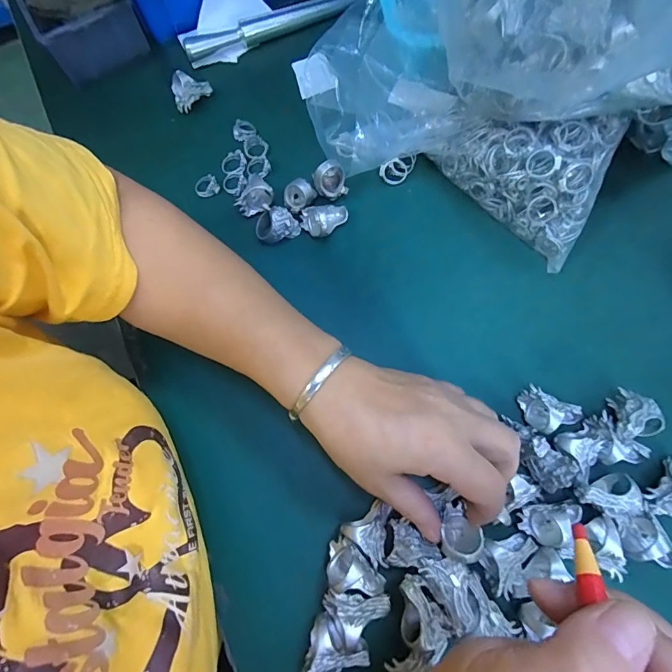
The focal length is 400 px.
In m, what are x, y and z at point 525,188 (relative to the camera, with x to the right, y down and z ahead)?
(0.143, -0.111, 0.301)

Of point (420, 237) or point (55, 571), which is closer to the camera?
point (55, 571)

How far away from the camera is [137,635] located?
0.189m

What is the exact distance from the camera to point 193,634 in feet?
0.686

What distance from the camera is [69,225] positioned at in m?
0.198

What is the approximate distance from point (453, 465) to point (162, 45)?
515 mm

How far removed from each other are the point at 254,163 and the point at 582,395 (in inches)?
13.18

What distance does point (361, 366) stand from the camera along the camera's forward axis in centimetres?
23.2

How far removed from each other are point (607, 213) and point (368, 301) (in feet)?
0.695

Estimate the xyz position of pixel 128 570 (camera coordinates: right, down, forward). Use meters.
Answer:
(-0.103, 0.116, 0.198)

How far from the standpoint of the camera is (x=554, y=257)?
0.321 meters

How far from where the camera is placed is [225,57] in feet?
1.388

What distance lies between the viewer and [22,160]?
0.186 m

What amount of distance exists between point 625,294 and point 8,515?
0.404 meters

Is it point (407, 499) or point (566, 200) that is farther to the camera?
point (566, 200)

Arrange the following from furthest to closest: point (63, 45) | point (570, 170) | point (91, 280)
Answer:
point (63, 45) > point (570, 170) > point (91, 280)

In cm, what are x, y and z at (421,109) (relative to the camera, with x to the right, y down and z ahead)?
(7.4, -19.6, 34.5)

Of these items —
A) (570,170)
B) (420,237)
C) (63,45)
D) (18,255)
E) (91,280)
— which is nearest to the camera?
(18,255)

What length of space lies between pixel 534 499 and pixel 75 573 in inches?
10.10

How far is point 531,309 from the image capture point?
31.7 cm

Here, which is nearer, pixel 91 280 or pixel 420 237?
pixel 91 280

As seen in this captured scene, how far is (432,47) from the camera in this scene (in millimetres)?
318

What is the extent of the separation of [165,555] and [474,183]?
13.49 inches
